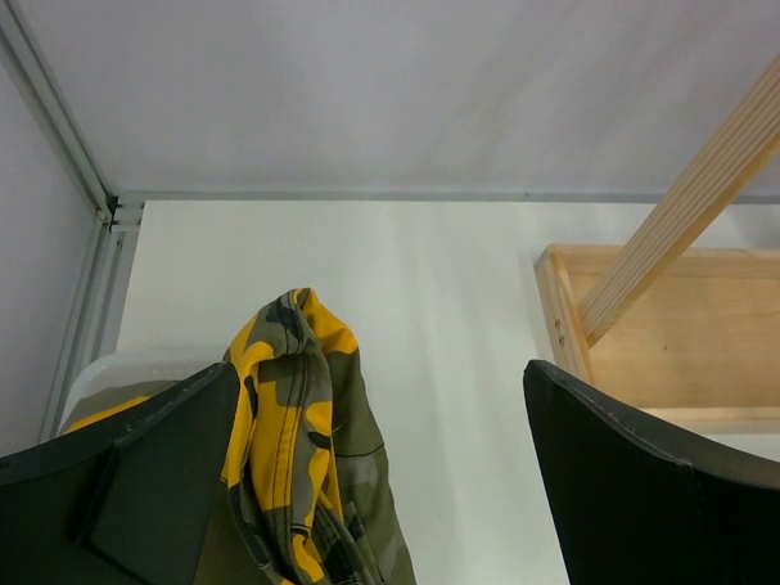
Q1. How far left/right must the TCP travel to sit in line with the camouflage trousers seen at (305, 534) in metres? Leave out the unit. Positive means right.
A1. -0.035

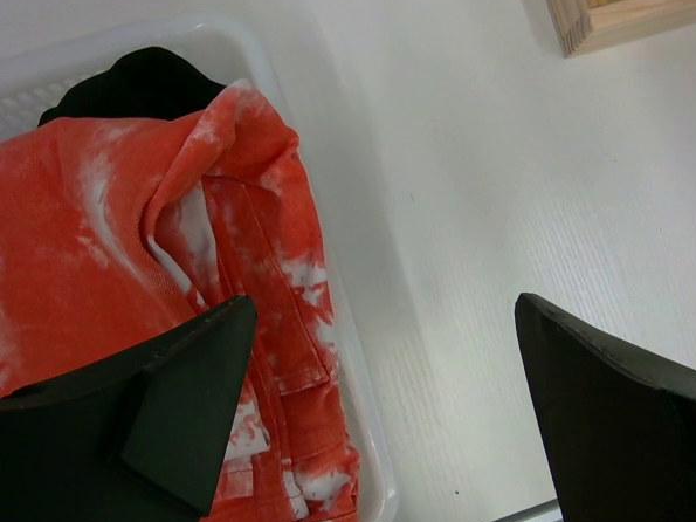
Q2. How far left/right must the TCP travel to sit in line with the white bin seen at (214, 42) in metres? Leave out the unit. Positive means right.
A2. -0.108

